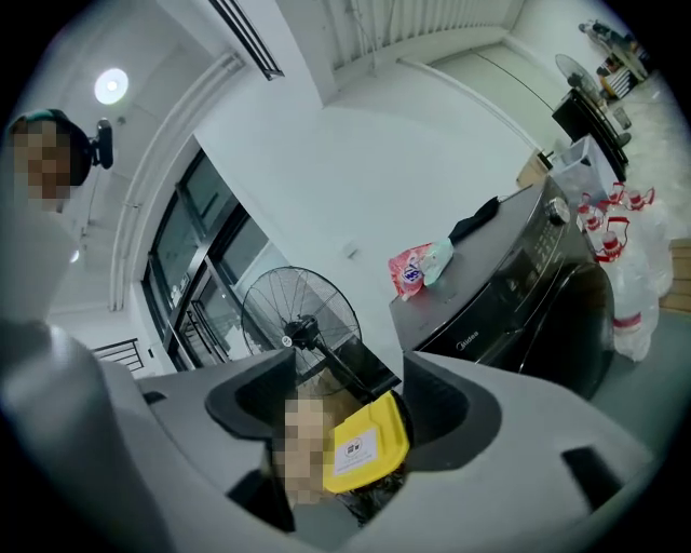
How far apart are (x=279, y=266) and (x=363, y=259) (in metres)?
0.89

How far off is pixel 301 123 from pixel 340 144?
0.50 metres

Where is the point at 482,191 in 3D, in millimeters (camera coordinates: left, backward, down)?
(-972, -904, -588)

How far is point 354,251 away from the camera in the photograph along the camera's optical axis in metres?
1.08

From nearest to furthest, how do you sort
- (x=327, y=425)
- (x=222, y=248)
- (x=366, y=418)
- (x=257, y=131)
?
(x=366, y=418) < (x=327, y=425) < (x=257, y=131) < (x=222, y=248)

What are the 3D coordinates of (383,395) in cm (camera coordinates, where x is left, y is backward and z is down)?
(-17.0, -64.2, 56.8)

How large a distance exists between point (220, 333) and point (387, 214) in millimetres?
2279

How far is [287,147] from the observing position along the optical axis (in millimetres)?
1166

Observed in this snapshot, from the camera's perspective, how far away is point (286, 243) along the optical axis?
1172 mm

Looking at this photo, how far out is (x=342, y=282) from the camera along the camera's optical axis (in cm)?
110.1

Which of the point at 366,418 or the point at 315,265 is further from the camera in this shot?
the point at 315,265

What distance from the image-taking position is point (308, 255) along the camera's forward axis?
114.1cm

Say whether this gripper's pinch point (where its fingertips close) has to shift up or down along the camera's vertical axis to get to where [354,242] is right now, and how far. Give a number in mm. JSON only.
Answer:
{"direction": "up", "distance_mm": 260}

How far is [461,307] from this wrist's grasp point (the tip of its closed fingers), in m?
0.26

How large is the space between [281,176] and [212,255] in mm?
1364

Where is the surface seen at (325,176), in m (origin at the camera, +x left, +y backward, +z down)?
(0.161, -1.109, -0.722)

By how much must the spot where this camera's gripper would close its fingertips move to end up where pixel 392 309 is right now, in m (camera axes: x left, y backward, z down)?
(-0.190, -0.530, 0.093)

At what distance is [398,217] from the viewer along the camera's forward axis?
1.02 m

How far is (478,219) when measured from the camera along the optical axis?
0.49 metres

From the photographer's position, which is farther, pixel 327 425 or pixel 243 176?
pixel 243 176

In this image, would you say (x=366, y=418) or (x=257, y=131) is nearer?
(x=366, y=418)

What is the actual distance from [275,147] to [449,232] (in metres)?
1.60

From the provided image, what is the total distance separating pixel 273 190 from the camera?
119.3 cm

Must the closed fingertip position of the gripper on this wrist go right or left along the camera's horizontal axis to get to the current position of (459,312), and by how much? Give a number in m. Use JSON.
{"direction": "right", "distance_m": 0.207}

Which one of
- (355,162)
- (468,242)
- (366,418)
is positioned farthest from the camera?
(355,162)

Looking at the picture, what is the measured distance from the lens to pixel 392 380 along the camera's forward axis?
1298 mm

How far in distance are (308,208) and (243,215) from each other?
104.8cm
